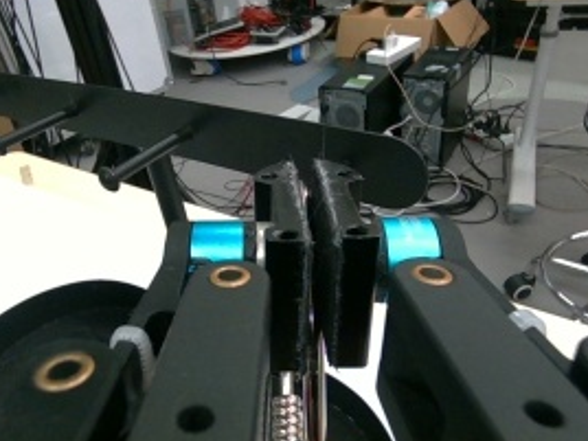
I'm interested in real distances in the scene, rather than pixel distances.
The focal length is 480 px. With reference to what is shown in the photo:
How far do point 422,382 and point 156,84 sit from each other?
7.896ft

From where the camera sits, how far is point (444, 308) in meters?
0.066

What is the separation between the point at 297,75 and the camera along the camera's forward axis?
2618 millimetres

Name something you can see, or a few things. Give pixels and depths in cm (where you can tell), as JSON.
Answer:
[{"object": "ring", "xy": [295, 437]}, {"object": "bar", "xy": [240, 132], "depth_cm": 17.1}]

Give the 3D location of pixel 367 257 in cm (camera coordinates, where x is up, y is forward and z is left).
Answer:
(-0.6, 8.3, -1.3)

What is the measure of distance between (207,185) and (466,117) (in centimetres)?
99.0

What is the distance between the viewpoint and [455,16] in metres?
2.325

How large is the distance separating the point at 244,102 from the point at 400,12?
3.040 ft

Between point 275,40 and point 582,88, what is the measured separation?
1554 millimetres

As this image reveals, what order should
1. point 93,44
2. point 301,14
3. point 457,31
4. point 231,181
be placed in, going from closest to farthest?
point 93,44 → point 231,181 → point 457,31 → point 301,14

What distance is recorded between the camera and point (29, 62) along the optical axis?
3.643 feet

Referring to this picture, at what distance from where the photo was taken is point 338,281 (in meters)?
0.084

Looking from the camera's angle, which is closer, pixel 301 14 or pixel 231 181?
pixel 231 181

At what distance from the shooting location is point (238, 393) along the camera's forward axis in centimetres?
5.1

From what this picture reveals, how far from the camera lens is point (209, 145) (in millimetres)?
180

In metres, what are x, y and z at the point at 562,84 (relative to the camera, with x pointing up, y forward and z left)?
(0.578, 2.097, -1.138)

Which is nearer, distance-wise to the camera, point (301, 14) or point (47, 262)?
point (47, 262)

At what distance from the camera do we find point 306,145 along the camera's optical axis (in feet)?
0.523
